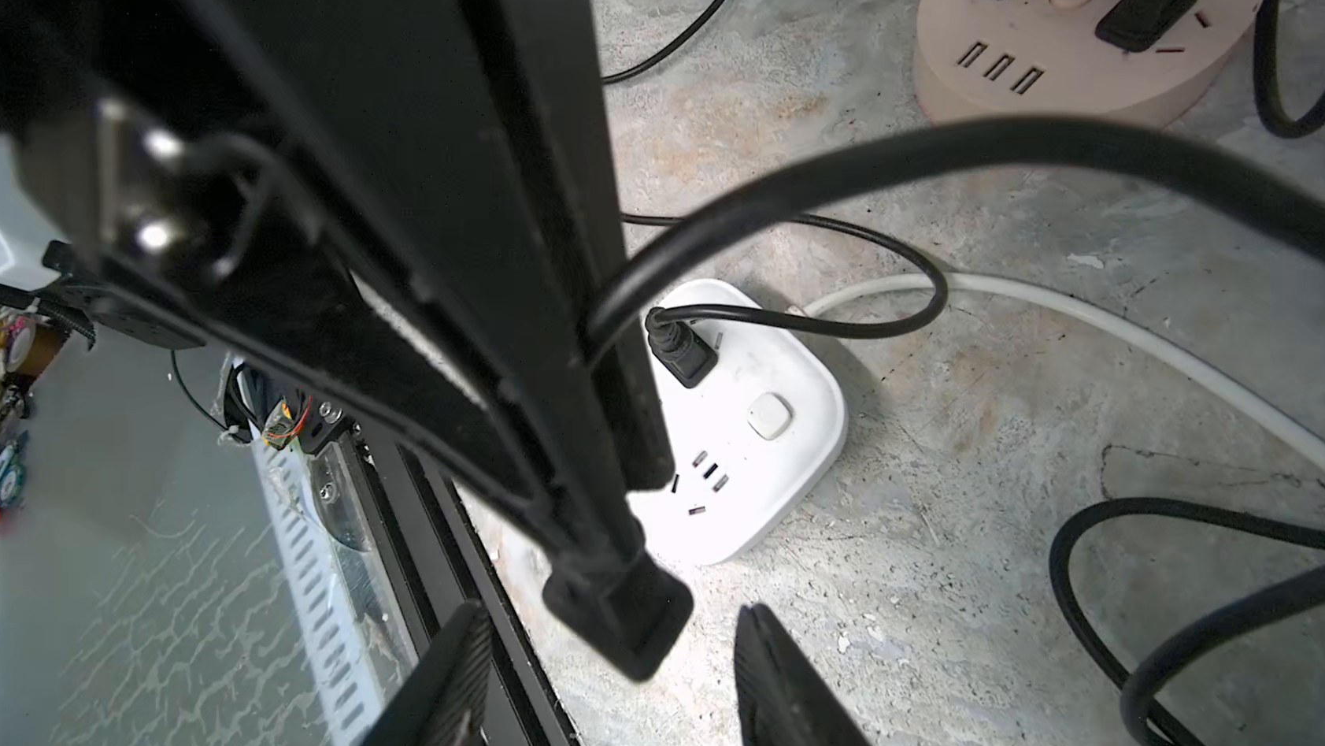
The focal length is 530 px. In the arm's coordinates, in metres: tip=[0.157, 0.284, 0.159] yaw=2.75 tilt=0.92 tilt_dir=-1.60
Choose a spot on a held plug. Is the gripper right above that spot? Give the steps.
Held plug: at (639, 631)
Spot straight below the gripper: (605, 637)
Offset right in the picture: about 0.008 m
Offset up in the picture: about 0.001 m
Picture right, in the arm's axes = (cos(yaw), sin(yaw)) = (cos(2.75), sin(2.75)) = (-0.924, 0.382)
Picture up, in the arm's axes = (-sin(yaw), cos(yaw)) = (-0.382, -0.924)
Move = offset right * picture right + offset up * picture up = 0.008 * (-0.924, 0.382) + 0.001 * (-0.382, -0.924) = (-0.008, 0.002) m
Target = tip + move = (0.157, 0.284) + (-0.008, 0.002) = (0.149, 0.286) m
Distance to move = sqrt((-0.008)^2 + 0.002^2) = 0.008 m
Lined up (within 0.02 m)? 0.008 < 0.02, so yes
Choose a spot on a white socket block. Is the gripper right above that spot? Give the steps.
White socket block: at (775, 455)
Spot straight below the gripper: (605, 637)
Offset right in the picture: about 0.017 m
Offset up in the picture: about 0.048 m
Picture right, in the arm's axes = (cos(yaw), sin(yaw)) = (cos(2.75), sin(2.75)) = (-0.924, 0.382)
Picture up, in the arm's axes = (-sin(yaw), cos(yaw)) = (-0.382, -0.924)
Move = offset right * picture right + offset up * picture up = 0.017 * (-0.924, 0.382) + 0.048 * (-0.382, -0.924) = (-0.034, -0.038) m
Target = tip + move = (0.157, 0.284) + (-0.034, -0.038) = (0.123, 0.246) m
Distance to move = sqrt((-0.034)^2 + (-0.038)^2) = 0.051 m
Lined up (within 0.02 m)? 0.051 >= 0.02, so no
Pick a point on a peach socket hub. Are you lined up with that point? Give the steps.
Peach socket hub: at (1076, 53)
Spot straight below the gripper: (605, 637)
Offset right in the picture: about 0.144 m
Offset up in the picture: about 0.182 m
Picture right, in the arm's axes = (cos(yaw), sin(yaw)) = (cos(2.75), sin(2.75)) = (-0.924, 0.382)
Picture up, in the arm's axes = (-sin(yaw), cos(yaw)) = (-0.382, -0.924)
Move = offset right * picture right + offset up * picture up = 0.144 * (-0.924, 0.382) + 0.182 * (-0.382, -0.924) = (-0.203, -0.113) m
Target = tip + move = (0.157, 0.284) + (-0.203, -0.113) = (-0.046, 0.171) m
Distance to move = sqrt((-0.203)^2 + (-0.113)^2) = 0.232 m
Lined up (within 0.02 m)? 0.232 >= 0.02, so no
